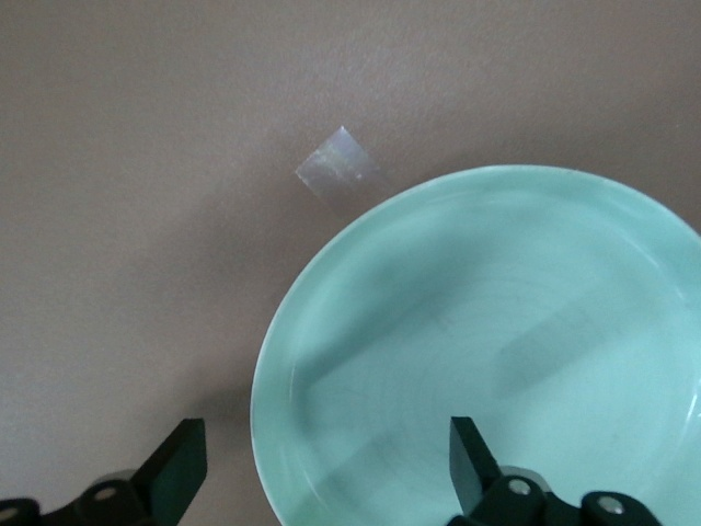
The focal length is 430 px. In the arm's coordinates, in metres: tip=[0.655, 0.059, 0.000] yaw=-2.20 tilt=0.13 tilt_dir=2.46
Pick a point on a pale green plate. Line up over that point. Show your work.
Pale green plate: pixel (492, 361)
Going straight down, the gripper lands at: (327, 428)
Offset right in the image ~ 0.062 m
Offset up in the image ~ 0.028 m
Image right, in the arm's axes = (cos(yaw), sin(yaw)) = (cos(-2.20), sin(-2.20)) = (-0.589, -0.808)
Image up, in the arm's axes = (-sin(yaw), cos(yaw)) = (0.808, -0.589)
Move = offset right * image right + offset up * image up = 0.062 * (-0.589, -0.808) + 0.028 * (0.808, -0.589) = (-0.014, -0.067) m
Goal = tip + move = (0.655, 0.059) + (-0.014, -0.067) = (0.641, -0.008) m
Length of the move = sqrt((-0.014)**2 + (-0.067)**2) = 0.068 m
Lined up to begin with (within 0.02 m)? 0.068 >= 0.02, so no
